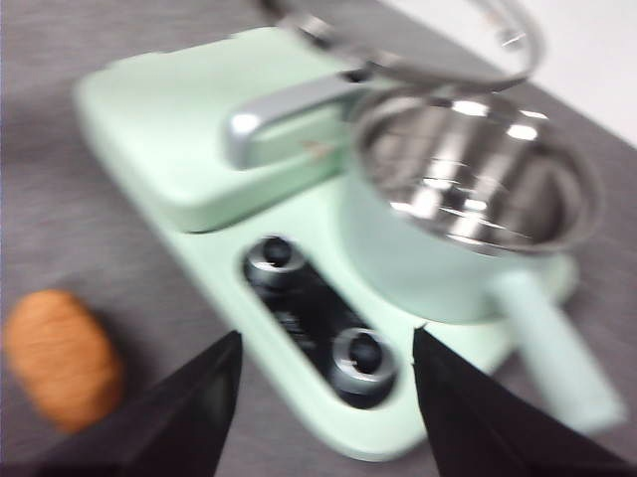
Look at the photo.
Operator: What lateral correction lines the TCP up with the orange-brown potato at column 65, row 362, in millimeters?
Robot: Left: 151 millimeters
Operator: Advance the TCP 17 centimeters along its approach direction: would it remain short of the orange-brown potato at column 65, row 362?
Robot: No
